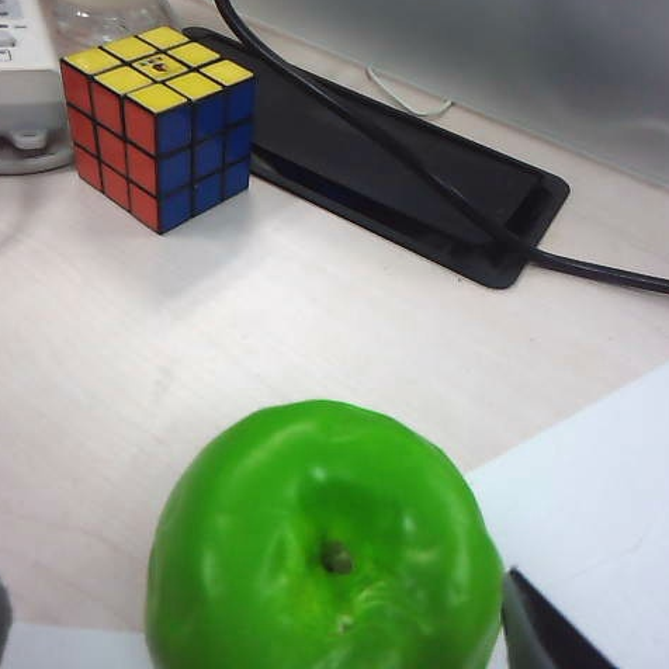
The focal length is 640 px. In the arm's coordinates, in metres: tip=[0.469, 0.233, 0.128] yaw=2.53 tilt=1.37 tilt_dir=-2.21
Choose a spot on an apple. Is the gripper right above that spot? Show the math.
Apple: pixel (328, 557)
Where the gripper would land: (243, 643)
Offset right in the picture ~ 0.015 m
Offset up in the picture ~ 0.015 m
Picture right, in the arm's axes = (cos(yaw), sin(yaw)) = (cos(2.53), sin(2.53)) = (-0.819, 0.574)
Picture up, in the arm's axes = (-sin(yaw), cos(yaw)) = (-0.574, -0.819)
Move = offset right * picture right + offset up * picture up = 0.015 * (-0.819, 0.574) + 0.015 * (-0.574, -0.819) = (-0.021, -0.004) m
Target = tip + move = (0.469, 0.233) + (-0.021, -0.004) = (0.448, 0.229) m
Distance to move = sqrt((-0.021)**2 + (-0.004)**2) = 0.021 m
Lined up (within 0.02 m)? 0.021 >= 0.02, so no
